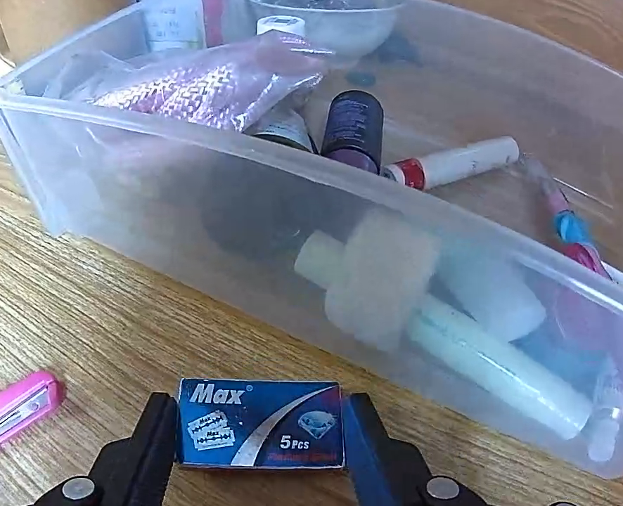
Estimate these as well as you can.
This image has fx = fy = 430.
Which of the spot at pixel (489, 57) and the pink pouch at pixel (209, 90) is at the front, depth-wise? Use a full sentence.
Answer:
Of the spot at pixel (489, 57) and the pink pouch at pixel (209, 90), nearest the camera position is the pink pouch at pixel (209, 90).
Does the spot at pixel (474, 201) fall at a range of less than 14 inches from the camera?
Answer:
yes
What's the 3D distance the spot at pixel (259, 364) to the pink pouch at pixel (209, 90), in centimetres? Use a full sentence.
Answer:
The vector from the spot at pixel (259, 364) to the pink pouch at pixel (209, 90) has a length of 8.6 centimetres.
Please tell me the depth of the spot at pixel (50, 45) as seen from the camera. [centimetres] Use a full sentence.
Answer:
The range from the camera to the spot at pixel (50, 45) is 19.6 centimetres.
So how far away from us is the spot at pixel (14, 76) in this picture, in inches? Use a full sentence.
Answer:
The distance from the camera to the spot at pixel (14, 76) is 4.8 inches.
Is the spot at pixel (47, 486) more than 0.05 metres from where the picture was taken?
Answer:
yes
